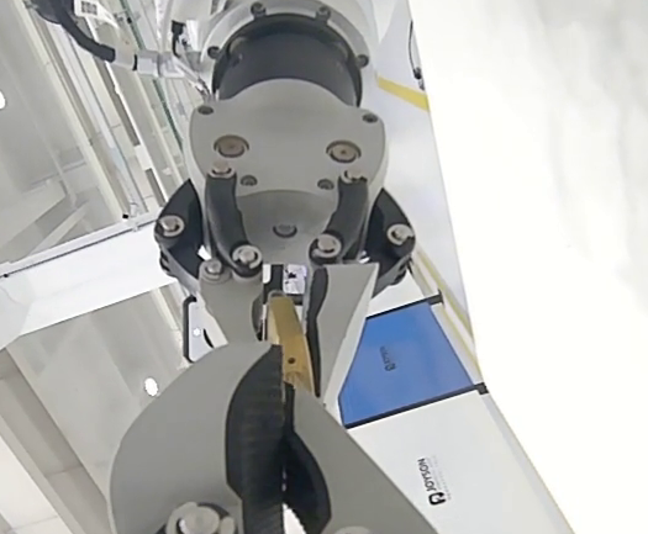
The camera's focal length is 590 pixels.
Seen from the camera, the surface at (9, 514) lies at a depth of 3.74 m.
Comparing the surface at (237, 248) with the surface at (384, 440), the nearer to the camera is the surface at (237, 248).
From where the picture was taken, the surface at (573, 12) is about 0.33 m away.
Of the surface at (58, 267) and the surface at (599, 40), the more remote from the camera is the surface at (58, 267).
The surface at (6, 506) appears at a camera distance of 3.73 m.
